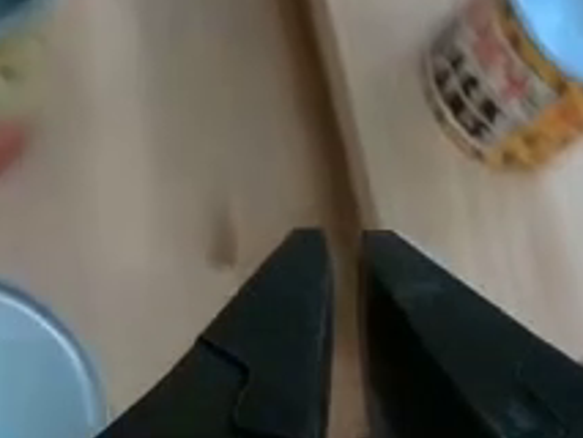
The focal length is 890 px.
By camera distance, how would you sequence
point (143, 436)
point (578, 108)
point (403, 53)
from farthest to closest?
point (403, 53) → point (578, 108) → point (143, 436)

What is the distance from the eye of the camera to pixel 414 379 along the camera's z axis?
81mm

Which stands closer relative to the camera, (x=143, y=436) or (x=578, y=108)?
(x=143, y=436)

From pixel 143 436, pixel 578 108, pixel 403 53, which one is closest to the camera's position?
pixel 143 436

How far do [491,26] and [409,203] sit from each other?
6.3 cm

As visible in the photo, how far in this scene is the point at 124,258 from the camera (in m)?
0.30

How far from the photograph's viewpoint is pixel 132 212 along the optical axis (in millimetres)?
307

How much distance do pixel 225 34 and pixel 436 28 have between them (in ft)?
0.27

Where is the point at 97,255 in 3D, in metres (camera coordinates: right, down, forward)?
(-0.064, 0.012, 0.297)

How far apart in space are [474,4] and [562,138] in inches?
2.00

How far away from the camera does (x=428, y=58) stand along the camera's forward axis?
311mm

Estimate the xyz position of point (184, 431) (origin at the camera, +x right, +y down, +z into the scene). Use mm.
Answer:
(-7, 14, 63)

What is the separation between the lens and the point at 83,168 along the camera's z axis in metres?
0.31

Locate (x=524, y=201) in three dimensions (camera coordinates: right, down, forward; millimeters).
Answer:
(79, -7, 309)

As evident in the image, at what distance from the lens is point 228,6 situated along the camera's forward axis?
1.148ft

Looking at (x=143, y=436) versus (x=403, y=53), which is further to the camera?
(x=403, y=53)

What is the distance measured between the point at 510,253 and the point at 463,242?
17 millimetres

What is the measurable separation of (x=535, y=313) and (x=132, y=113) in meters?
0.15

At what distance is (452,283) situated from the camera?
0.09m

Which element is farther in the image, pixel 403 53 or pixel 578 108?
pixel 403 53

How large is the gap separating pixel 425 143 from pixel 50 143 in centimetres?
12.8

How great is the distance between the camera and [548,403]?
67 millimetres

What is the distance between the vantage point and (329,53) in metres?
0.31
